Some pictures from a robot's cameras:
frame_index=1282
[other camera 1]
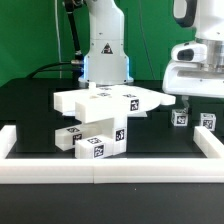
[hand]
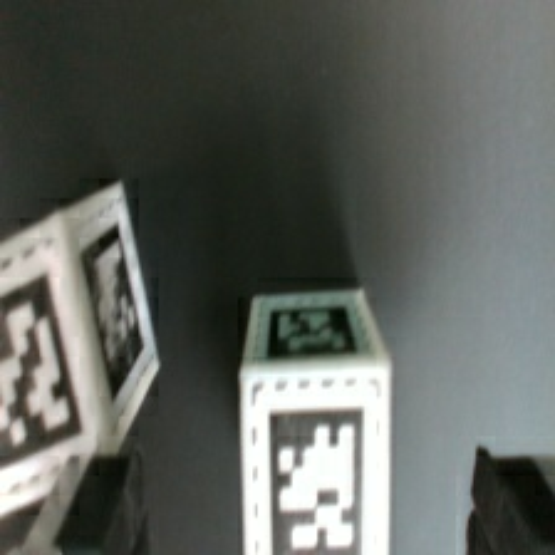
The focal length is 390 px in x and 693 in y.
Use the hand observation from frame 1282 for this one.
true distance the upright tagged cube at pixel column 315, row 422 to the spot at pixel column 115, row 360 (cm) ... 4.6
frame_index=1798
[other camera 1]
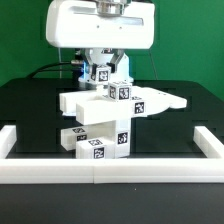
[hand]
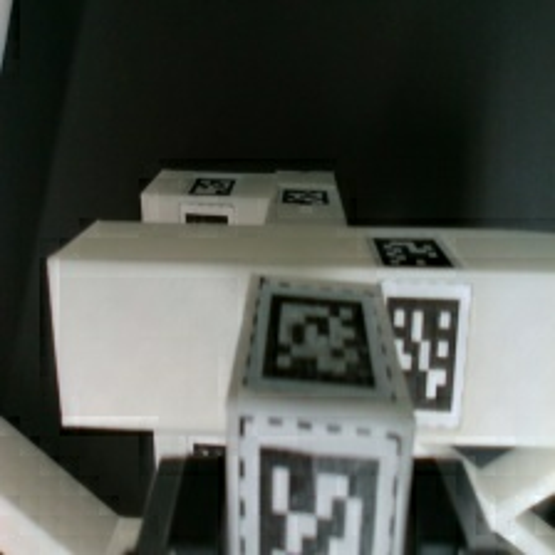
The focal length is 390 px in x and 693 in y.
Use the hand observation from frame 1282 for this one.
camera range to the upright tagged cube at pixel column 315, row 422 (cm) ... 8.1
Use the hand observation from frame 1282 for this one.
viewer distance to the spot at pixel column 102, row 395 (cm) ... 8.3
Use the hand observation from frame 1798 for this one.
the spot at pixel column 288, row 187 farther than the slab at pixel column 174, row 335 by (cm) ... 7.1
